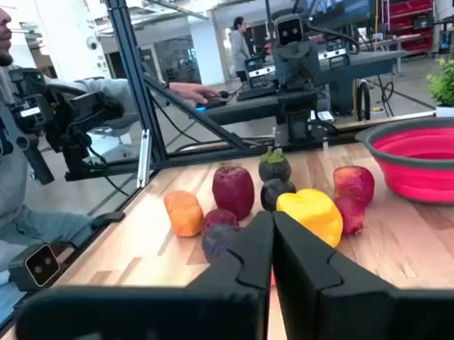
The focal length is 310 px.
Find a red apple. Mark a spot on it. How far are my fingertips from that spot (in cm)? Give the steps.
Where the fingertips would meet: at (274, 226), depth ≈ 10.9 cm
Red apple: at (349, 206), depth ≈ 39.0 cm
Forward = object depth − fingertip depth = 39.0 − 10.9 = 28.1 cm
Right of the fingertips ≈ 12.1 cm
Down from the fingertips ≈ 2.4 cm
Distance = √(forward² + right² + down²) = √(28.1² + 12.1² + 2.4²) = 30.7 cm
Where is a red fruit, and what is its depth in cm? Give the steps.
Position in the image: (353, 179)
Edge pixels: (334, 173), (373, 192)
Span in pixels = √((373 − 334)² + (192 − 173)²) = 43 px
Real span ≈ 6.0 cm
Depth = focal length × real span / span in pixels = 310 × 6.0 / 43 = 43.3 cm
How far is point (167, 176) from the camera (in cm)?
73.8
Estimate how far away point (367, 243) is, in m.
0.38
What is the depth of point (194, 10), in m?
3.94
